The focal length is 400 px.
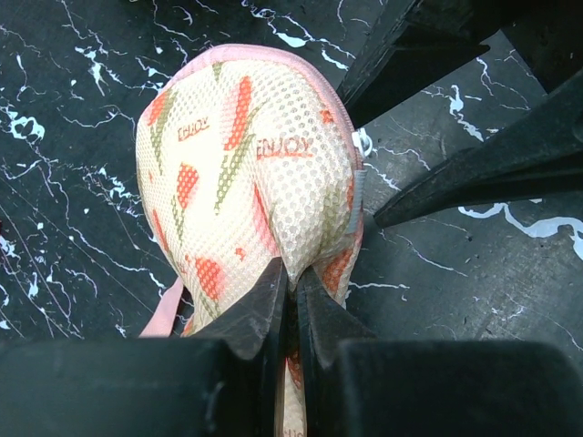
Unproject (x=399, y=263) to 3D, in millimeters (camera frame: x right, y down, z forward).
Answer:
(75, 31, 272)

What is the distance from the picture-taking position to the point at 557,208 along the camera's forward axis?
0.25 m

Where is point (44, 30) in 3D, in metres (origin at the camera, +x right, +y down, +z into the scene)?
(-0.242, -0.184, 0.387)

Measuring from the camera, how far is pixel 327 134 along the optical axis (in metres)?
0.13

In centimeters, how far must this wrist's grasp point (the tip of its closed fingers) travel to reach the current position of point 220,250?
2.9

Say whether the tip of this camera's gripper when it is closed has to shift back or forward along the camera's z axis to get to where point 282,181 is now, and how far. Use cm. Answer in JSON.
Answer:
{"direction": "back", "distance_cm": 2.3}

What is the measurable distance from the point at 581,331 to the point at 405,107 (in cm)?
18.7

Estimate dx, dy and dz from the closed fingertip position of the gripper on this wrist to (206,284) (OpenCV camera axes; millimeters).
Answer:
(-35, 6, 10)

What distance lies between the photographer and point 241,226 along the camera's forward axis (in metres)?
0.14

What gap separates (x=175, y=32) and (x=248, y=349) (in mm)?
349

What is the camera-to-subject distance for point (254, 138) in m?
0.13

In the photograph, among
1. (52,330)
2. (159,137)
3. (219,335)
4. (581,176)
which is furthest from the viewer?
(52,330)

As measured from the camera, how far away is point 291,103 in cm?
13.4

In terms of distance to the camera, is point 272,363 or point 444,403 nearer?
point 444,403

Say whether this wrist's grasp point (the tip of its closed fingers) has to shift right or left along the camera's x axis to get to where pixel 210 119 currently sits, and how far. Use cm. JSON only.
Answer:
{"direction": "left", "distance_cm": 3.2}

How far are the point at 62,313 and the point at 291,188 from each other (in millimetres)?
294

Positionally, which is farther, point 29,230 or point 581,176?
point 29,230

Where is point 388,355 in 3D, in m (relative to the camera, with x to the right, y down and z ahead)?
(0.008, 0.012, 0.033)

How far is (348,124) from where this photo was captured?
0.454 feet

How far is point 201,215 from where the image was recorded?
0.16 meters

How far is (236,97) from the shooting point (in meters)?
0.15

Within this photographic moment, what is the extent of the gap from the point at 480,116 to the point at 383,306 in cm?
15.0

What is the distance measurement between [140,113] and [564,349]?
1.191 ft

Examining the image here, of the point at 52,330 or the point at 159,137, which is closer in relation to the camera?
the point at 159,137

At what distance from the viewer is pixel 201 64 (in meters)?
0.16

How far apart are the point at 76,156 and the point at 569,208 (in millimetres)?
391

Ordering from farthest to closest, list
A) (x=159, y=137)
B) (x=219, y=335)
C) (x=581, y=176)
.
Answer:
(x=159, y=137) → (x=581, y=176) → (x=219, y=335)
